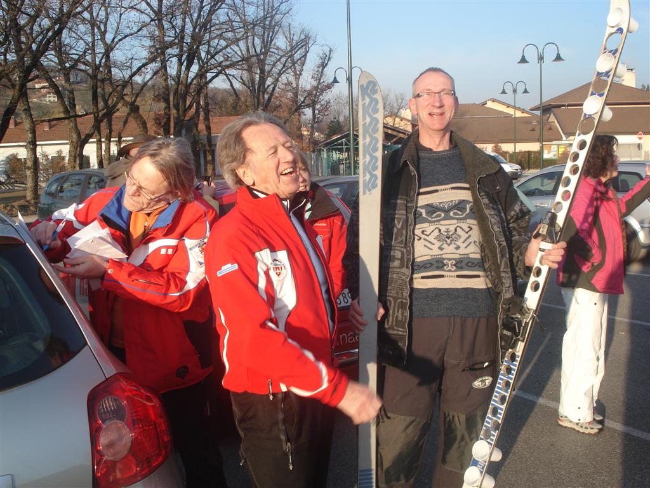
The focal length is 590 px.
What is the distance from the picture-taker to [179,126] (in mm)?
25344

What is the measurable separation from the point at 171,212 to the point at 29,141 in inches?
880

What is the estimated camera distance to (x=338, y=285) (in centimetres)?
260

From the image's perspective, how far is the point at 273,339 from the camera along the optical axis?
1.69 metres

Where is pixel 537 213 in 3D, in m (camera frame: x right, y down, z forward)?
(3.50, -0.51, 9.80)

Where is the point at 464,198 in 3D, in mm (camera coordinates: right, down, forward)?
(585, -191, 2494)

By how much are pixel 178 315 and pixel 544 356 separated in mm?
4033

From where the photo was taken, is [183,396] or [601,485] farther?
[601,485]

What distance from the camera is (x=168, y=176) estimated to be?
2.49 meters

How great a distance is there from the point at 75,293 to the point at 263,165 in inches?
62.0

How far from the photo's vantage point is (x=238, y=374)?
192cm

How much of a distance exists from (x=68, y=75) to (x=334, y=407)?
2432 cm

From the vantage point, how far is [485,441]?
8.13 feet

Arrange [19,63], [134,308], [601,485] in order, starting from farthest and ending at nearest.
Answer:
[19,63] → [601,485] → [134,308]

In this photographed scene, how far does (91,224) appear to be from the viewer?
2.51m

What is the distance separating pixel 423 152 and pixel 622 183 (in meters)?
8.12

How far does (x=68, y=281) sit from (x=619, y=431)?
352 cm

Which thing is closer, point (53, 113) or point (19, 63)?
point (19, 63)

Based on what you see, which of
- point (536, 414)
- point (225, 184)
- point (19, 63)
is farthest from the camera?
point (19, 63)

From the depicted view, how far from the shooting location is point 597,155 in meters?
3.63

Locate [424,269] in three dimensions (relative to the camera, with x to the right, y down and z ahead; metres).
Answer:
(0.41, 0.10, 2.48)

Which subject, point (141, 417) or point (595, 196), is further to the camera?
point (595, 196)

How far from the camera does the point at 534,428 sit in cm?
399
